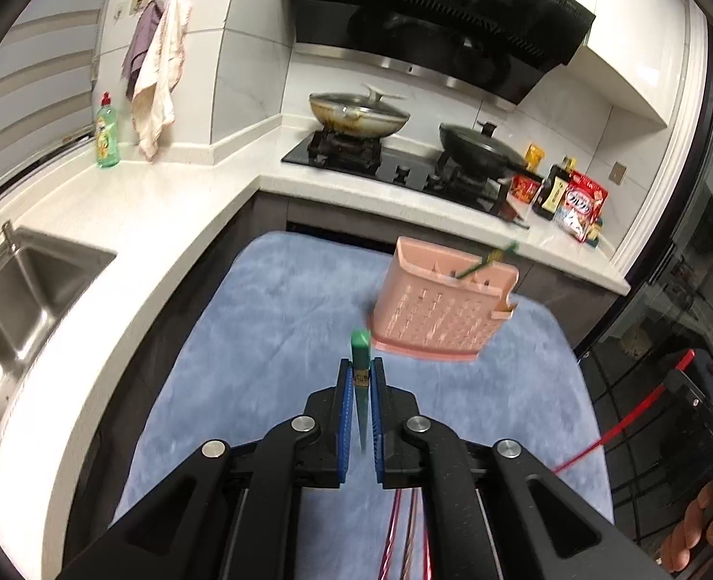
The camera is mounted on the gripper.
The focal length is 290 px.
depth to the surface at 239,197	55.0cm
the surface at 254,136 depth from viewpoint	82.4cm
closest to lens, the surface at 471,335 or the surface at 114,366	The surface at 114,366
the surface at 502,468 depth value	4.9cm
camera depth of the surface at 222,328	36.7cm
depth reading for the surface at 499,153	71.1cm
